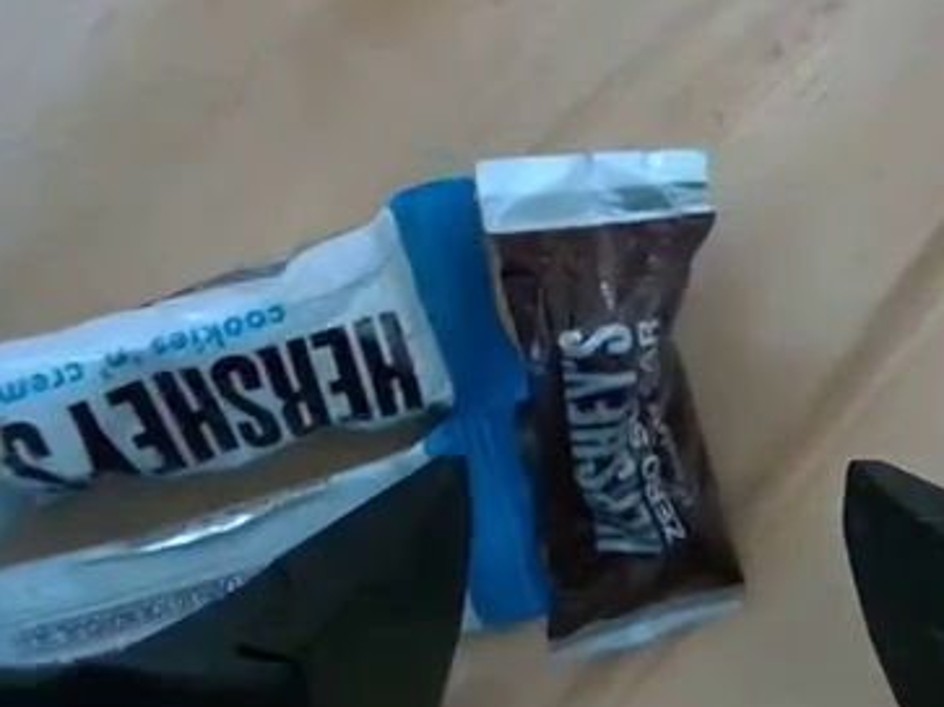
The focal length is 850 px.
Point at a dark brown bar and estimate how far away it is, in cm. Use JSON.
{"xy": [612, 435], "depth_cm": 11.4}
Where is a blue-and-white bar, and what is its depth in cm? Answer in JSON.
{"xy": [172, 404], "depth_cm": 11.0}
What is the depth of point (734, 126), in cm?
12.6
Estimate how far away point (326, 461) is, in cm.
12.0
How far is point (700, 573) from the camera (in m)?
0.125
